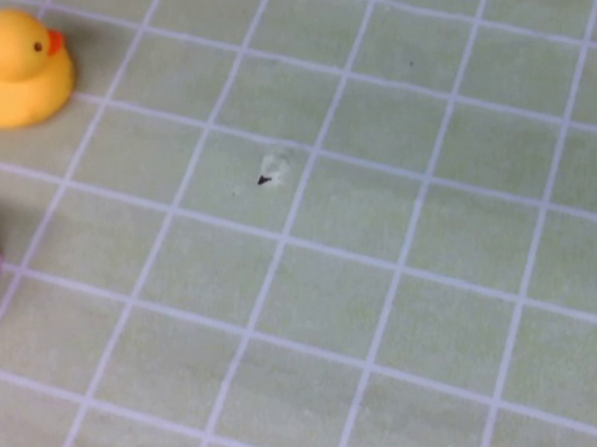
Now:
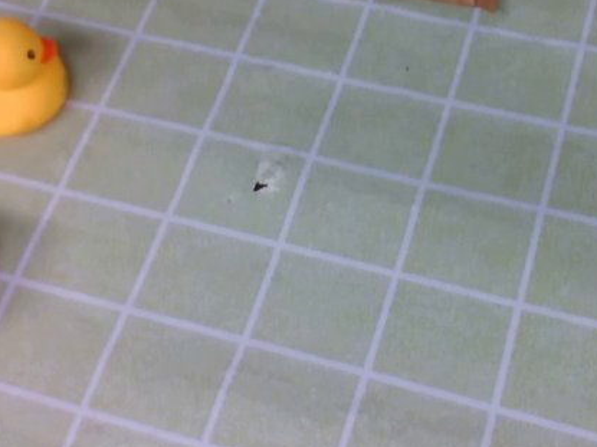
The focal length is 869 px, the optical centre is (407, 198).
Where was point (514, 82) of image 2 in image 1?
[518, 78]
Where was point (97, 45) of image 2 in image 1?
[103, 37]
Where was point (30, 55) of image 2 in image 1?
[37, 47]
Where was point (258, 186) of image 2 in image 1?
[262, 179]
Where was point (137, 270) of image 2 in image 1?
[142, 262]
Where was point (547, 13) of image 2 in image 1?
[551, 9]
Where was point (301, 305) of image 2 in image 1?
[304, 298]
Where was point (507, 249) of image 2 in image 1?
[509, 244]
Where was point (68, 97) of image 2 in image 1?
[74, 89]
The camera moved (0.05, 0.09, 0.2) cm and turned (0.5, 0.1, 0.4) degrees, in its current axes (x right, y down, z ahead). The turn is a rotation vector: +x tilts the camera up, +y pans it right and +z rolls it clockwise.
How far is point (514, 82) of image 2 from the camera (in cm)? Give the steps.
In image 1: (518, 78)
Lens distortion: small
Corrected for the turn = (518, 78) rotated by (-0.5, -0.1, -0.4) degrees = (516, 85)
Parallax in y = 85 - 82 = 3 px, too small to triangulate
Estimated depth ~ 36.7 cm
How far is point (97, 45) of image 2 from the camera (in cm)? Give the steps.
In image 1: (103, 37)
Lens distortion: small
Corrected for the turn = (103, 37) rotated by (-0.5, -0.1, -0.4) degrees = (101, 47)
Parallax in x = 101 - 97 = 4 px, too small to triangulate
Estimated depth ~ 38.8 cm
